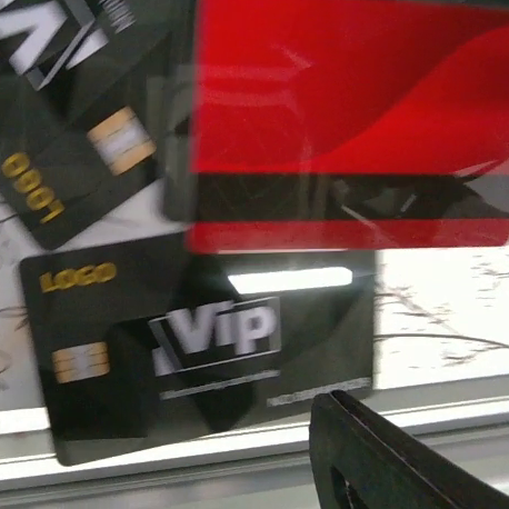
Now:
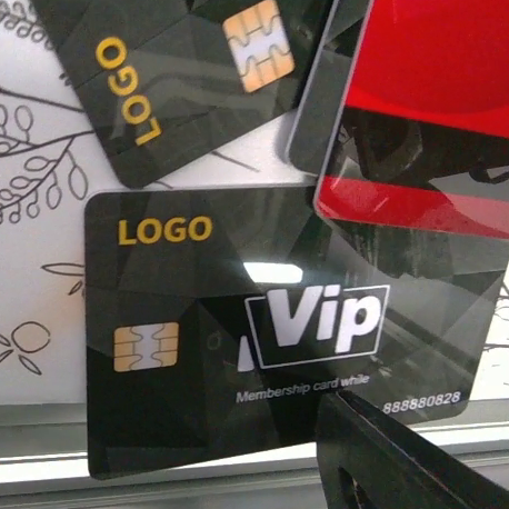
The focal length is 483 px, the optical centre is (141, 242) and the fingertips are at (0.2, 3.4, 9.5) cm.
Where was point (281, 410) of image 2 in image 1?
[206, 404]
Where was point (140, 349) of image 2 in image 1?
[76, 364]
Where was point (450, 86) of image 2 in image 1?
[278, 144]
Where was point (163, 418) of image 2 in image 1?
[106, 416]
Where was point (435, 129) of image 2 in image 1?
[274, 177]
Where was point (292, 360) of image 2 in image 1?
[202, 363]
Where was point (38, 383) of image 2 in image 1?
[8, 395]
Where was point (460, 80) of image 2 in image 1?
[286, 138]
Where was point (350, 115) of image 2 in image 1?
[202, 177]
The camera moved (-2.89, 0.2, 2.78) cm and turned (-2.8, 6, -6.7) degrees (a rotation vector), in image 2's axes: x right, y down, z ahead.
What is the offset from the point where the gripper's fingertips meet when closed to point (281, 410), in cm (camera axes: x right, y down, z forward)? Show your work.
Match in image 1: (206, 404)
Lens distortion: small
Without the rotation = (206, 404) rotated by (2.8, -6, 6.7) degrees = (137, 381)
Shift in x = 137 - 281 = -144 px
Pixels from centre = 137 - 141 = -4 px
Depth = (focal length · move right - pixels from centre · move ahead) / shift = (483 · (-2.89) - (-4) · 2.78) / (-144) = (-1395.87 - (-11.12)) / (-144) = -1384.75 / (-144) = 9.6 cm
Right of the camera = (x - centre x) · depth / focal length = (281 - 141) · 9.6 / 483 = 2.8 cm
Down from the camera = (y - centre y) · depth / focal length = (410 - 242) · 9.6 / 483 = 3.3 cm
From the fingertips = (right, down, depth) - fingertips = (2.8, 3.3, 9.6) - (0.2, 3.4, 9.5) = (2.6, -0.1, 0.1) cm
Is that point where the fingertips would close? maybe
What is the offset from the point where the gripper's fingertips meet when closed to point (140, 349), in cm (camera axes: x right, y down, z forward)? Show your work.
Match in image 1: (76, 364)
Lens distortion: small
Without the rotation = (76, 364) rotated by (2.8, -6, 6.7) degrees = (12, 330)
Shift in x = 12 - 140 = -128 px
Pixels from centre = 12 - 141 = -129 px
Depth = (focal length · move right - pixels from centre · move ahead) / shift = (483 · (-2.89) - (-129) · 2.78) / (-128) = (-1395.87 - (-358.62)) / (-128) = -1037.25 / (-128) = 8.1 cm
Right of the camera = (x - centre x) · depth / focal length = (140 - 141) · 8.1 / 483 = 0.0 cm
Down from the camera = (y - centre y) · depth / focal length = (349 - 242) · 8.1 / 483 = 1.8 cm
From the fingertips = (right, down, depth) - fingertips = (0.0, 1.8, 8.1) - (0.2, 3.4, 9.5) = (-0.2, -1.6, -1.4) cm
Is that point where the fingertips would close? no
